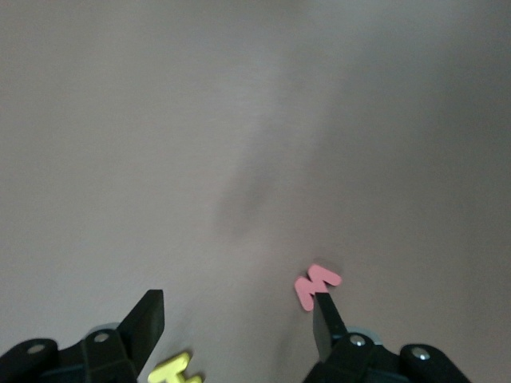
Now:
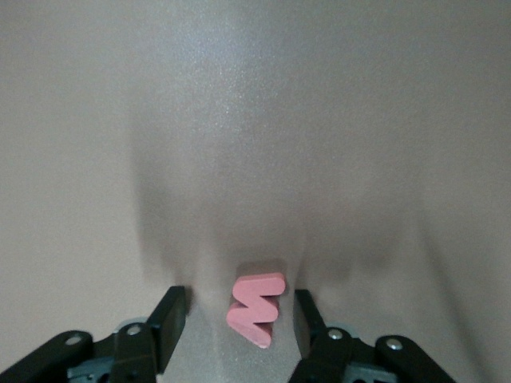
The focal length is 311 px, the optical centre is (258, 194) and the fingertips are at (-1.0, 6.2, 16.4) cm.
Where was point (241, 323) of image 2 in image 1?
[303, 290]
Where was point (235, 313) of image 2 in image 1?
[302, 282]
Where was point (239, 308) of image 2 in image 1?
[306, 280]
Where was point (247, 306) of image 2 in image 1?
[312, 281]
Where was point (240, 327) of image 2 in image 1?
[301, 293]
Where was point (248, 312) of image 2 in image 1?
[311, 285]
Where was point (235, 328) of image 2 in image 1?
[297, 292]
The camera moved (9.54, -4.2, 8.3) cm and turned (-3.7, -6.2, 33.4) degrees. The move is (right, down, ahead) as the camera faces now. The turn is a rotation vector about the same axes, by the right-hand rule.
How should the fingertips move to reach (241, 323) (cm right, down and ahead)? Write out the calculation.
In image 1: (303, 290)
Lens distortion: small
With the camera's turn undone = (303, 290) rotated by (3.7, 6.2, -33.4) degrees = (376, 221)
Disparity in x = 376 - 241 = 135 px
Pixels from centre = 376 - 258 = 118 px
Depth = (focal length * move right - pixels from centre * move ahead) / disparity = (311 * 9.54 - 118 * 8.3) / 135 = (2966.94 - 979.4) / 135 = 1987.54 / 135 = 14.7 cm
Right of the camera = (x - centre x) * depth / focal length = (241 - 258) * 14.7 / 311 = -0.8 cm
Down from the camera = (y - centre y) * depth / focal length = (323 - 194) * 14.7 / 311 = 6.1 cm
From the fingertips = (right, down, depth) - fingertips = (-0.8, 6.1, 14.7) - (-1.0, 6.2, 16.4) = (0.2, -0.1, -1.7) cm
Between the fingers? yes
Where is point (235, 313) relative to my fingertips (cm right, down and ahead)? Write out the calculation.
In image 1: (302, 282)
Lens distortion: small
With the camera's turn undone = (302, 282) rotated by (3.7, 6.2, -33.4) degrees = (371, 215)
Disparity in x = 371 - 235 = 136 px
Pixels from centre = 371 - 258 = 113 px
Depth = (focal length * move right - pixels from centre * move ahead) / disparity = (311 * 9.54 - 113 * 8.3) / 136 = (2966.94 - 937.9) / 136 = 2029.04 / 136 = 14.9 cm
Right of the camera = (x - centre x) * depth / focal length = (235 - 258) * 14.9 / 311 = -1.1 cm
Down from the camera = (y - centre y) * depth / focal length = (313 - 194) * 14.9 / 311 = 5.7 cm
From the fingertips = (right, down, depth) - fingertips = (-1.1, 5.7, 14.9) - (-1.0, 6.2, 16.4) = (-0.1, -0.5, -1.5) cm
Between the fingers? yes
